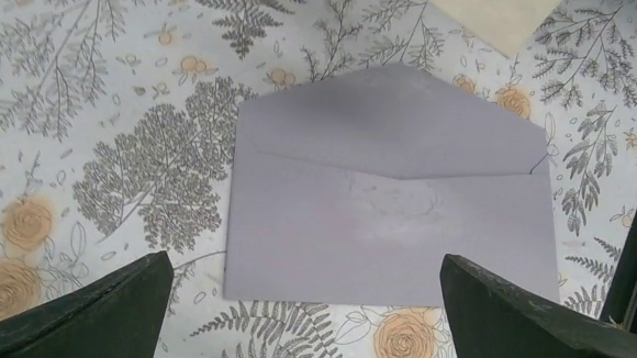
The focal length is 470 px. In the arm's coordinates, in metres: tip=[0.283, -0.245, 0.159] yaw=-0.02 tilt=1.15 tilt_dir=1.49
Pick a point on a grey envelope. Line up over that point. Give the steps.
Grey envelope: pixel (392, 172)
Where the gripper would land: (273, 299)
Offset right in the picture ≈ 0.077 m
Offset up in the picture ≈ 0.084 m
Picture right, in the arm's axes = (cos(yaw), sin(yaw)) = (cos(-0.02), sin(-0.02)) = (1.000, -0.020)
Picture up, in the arm's axes = (-sin(yaw), cos(yaw)) = (0.020, 1.000)
Move = offset right · picture right + offset up · picture up = 0.077 · (1.000, -0.020) + 0.084 · (0.020, 1.000) = (0.079, 0.082) m
Target = tip + move = (0.283, -0.245) + (0.079, 0.082) = (0.362, -0.163) m
Length of the move = √(0.079² + 0.082²) = 0.114 m
Lined up to begin with (within 0.02 m)? 0.114 ≥ 0.02, so no
